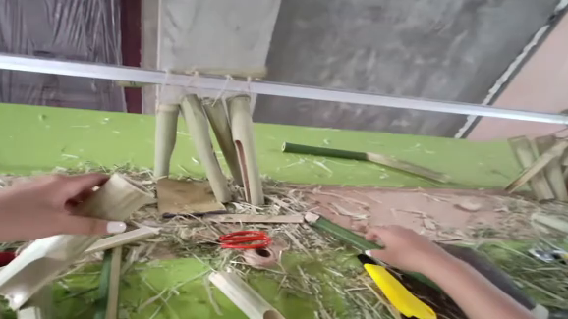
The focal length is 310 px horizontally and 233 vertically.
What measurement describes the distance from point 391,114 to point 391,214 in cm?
223.5

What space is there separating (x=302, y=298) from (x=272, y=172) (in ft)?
1.552

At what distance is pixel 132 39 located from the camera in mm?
1609

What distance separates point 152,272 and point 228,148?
0.332 metres

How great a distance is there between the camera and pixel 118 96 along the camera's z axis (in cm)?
181.3

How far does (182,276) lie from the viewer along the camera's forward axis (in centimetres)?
36.6

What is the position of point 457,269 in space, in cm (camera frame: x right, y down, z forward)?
(18.3, 15.8, 35.2)

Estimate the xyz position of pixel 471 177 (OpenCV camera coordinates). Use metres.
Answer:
(0.568, 0.084, 1.093)

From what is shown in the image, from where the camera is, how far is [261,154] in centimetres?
92.6

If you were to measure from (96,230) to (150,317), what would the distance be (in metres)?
0.173

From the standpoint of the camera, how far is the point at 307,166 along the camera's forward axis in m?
0.891

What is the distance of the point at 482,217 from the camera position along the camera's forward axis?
0.798 m

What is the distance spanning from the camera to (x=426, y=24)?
7.772 ft

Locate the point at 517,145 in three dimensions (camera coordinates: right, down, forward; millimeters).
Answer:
(623, -36, 1010)

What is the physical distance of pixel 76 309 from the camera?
0.901 feet

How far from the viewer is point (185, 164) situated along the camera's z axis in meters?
0.729
